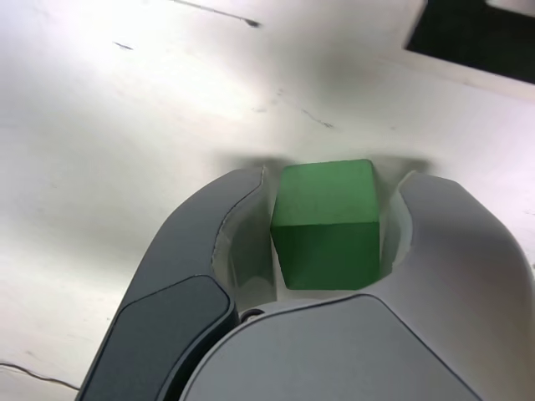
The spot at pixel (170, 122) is 0.0 cm above the table.
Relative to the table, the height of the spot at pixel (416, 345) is 9.8 cm.
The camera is 12.6 cm above the table.
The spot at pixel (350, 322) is 9.4 cm above the table.
